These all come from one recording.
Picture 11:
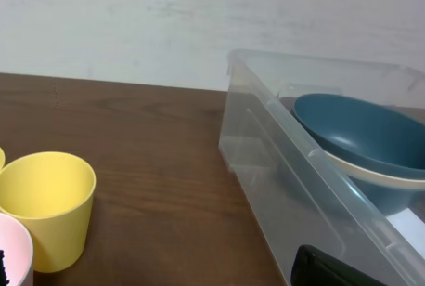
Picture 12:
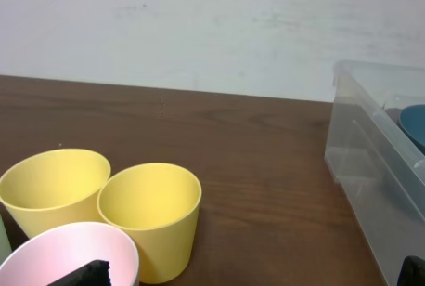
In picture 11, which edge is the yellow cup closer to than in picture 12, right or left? Left
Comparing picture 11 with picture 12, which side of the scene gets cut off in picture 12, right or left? Right
